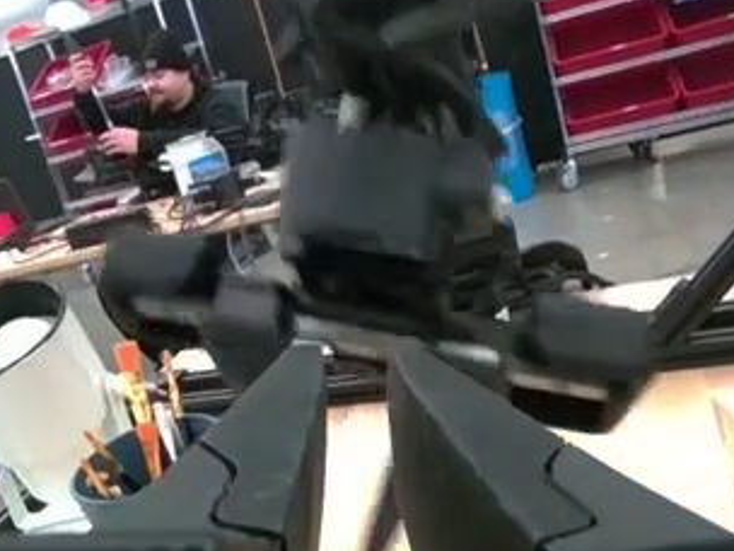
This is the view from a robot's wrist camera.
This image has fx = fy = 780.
Input: What distance separates point 375,281 from the camera?
Output: 10.4 in
Input: What depth does the camera see point 160,337 at?
Output: 11.7 in
Input: what is distance of point 645,124 to the camera
Output: 165.6 in
